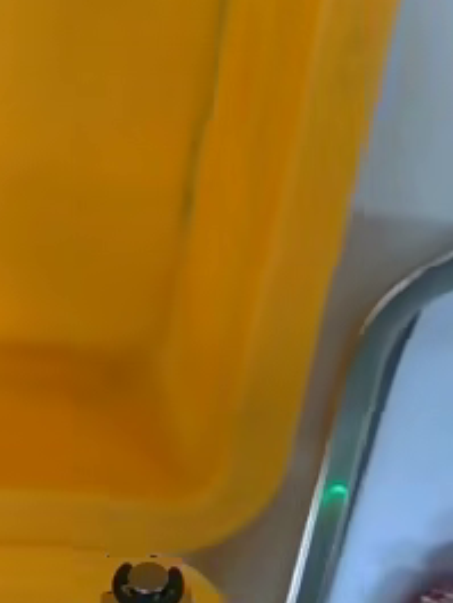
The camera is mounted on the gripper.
The depth at the surface at <12, 424> is 9.2 inches.
The depth at the surface at <406, 130> is 10.3 inches.
The depth at the surface at <383, 531> is 12.6 inches.
